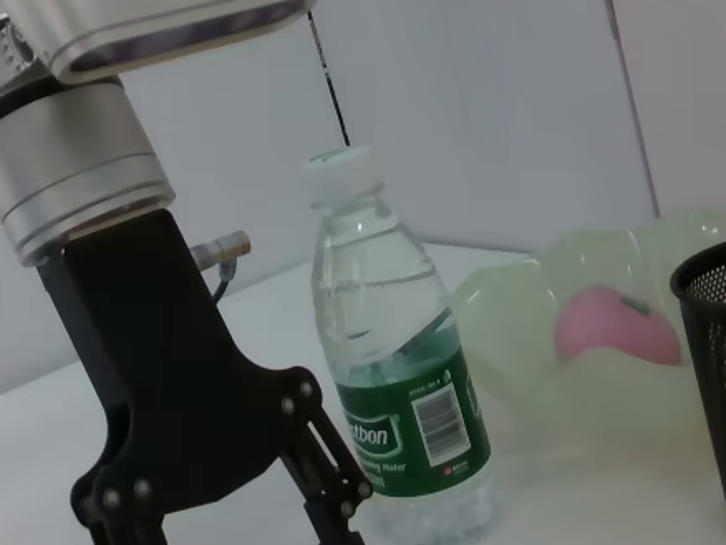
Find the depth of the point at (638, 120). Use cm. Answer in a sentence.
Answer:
The point at (638, 120) is at a depth of 68.8 cm.
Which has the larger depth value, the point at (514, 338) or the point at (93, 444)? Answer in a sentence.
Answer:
Of the point at (514, 338) and the point at (93, 444), the one farther from the camera is the point at (93, 444).
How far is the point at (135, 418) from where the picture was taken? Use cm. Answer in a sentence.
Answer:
Seen from the camera, the point at (135, 418) lies at a depth of 32.5 cm.
